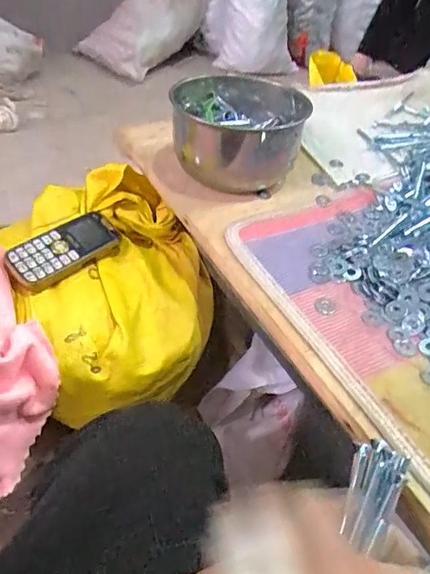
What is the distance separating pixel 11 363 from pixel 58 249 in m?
0.141

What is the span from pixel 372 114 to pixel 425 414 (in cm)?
64.1

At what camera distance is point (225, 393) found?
1.895ft

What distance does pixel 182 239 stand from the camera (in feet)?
1.999

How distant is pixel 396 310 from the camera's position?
418mm

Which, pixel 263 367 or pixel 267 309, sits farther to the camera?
pixel 263 367

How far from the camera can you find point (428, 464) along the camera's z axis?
313mm

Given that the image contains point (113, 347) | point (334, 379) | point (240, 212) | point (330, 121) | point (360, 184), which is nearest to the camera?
point (334, 379)

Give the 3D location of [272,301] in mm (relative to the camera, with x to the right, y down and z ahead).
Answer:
(53, 13, 420)

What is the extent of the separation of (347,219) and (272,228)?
0.095m

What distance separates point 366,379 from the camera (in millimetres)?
363

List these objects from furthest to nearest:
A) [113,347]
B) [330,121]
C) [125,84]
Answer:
1. [125,84]
2. [330,121]
3. [113,347]

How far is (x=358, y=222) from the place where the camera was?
528 mm

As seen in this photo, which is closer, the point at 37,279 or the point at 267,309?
the point at 267,309

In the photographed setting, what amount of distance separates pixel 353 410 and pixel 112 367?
0.243 meters

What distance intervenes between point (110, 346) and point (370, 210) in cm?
34.0

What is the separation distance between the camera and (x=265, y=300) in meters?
0.425

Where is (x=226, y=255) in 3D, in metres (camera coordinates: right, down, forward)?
(0.011, -0.032, 0.465)

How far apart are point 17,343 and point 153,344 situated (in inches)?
5.36

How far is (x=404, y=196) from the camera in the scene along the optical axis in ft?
1.789

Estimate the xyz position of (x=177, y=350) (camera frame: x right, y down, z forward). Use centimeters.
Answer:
(-4.1, 7.0, 49.8)

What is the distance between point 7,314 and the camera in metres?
0.464

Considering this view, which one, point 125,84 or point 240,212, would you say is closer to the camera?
point 240,212
